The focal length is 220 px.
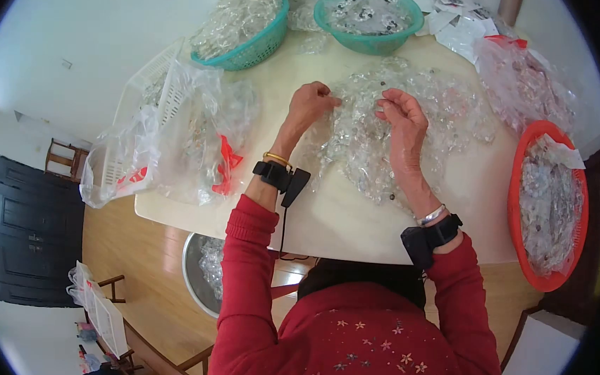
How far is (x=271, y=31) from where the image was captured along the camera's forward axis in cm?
40.5

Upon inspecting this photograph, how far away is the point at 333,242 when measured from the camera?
1.204 ft

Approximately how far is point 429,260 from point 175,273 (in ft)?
6.201

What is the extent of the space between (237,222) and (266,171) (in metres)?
0.089

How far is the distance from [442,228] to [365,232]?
0.433ft

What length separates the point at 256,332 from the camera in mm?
203

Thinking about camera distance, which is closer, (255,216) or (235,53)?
(255,216)

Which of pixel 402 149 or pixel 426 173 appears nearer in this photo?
pixel 402 149

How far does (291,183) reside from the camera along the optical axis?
360mm

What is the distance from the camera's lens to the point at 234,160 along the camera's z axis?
457 millimetres

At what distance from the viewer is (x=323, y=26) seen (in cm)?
35.3

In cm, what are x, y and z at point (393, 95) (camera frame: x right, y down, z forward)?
(15.1, -14.6, 29.9)

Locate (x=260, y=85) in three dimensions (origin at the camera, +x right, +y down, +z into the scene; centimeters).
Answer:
(-9.6, -25.5, 49.3)

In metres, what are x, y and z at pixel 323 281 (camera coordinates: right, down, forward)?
(0.067, 0.258, 0.554)

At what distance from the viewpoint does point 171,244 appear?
159.4 cm

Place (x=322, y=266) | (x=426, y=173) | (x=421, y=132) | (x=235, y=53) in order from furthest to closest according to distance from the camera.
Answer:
(x=322, y=266), (x=235, y=53), (x=426, y=173), (x=421, y=132)

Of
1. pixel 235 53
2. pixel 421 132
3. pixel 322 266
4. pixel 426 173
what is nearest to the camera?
pixel 421 132

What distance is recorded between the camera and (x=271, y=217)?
0.339 meters

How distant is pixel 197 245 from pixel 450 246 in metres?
0.849

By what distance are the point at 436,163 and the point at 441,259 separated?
162 millimetres

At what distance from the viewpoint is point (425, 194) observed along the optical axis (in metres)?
0.270

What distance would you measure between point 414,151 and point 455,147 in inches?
5.32
